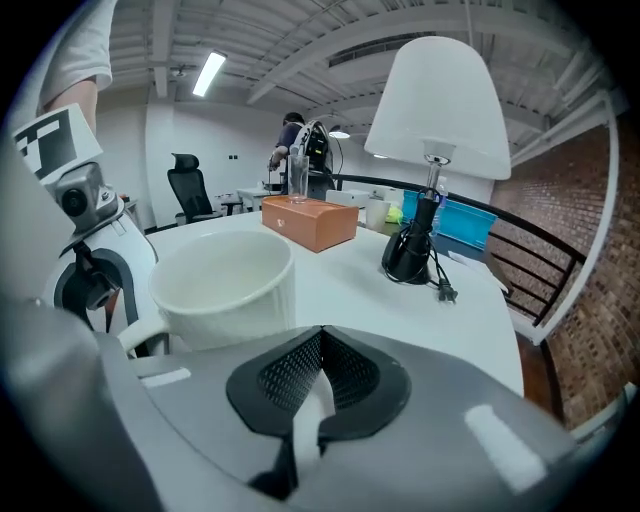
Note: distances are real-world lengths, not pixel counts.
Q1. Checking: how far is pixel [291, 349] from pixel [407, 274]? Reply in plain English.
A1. Roughly 22.6 cm.

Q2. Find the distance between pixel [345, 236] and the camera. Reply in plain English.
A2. It's roughly 35.5 cm from the lens.

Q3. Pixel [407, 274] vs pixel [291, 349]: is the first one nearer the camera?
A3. No

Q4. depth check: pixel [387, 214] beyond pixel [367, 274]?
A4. Yes

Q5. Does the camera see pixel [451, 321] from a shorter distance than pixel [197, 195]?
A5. Yes

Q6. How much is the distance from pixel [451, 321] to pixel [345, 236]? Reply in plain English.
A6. About 26.6 cm.

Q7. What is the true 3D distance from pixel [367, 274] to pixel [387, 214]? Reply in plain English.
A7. Around 29.7 cm, point to point.

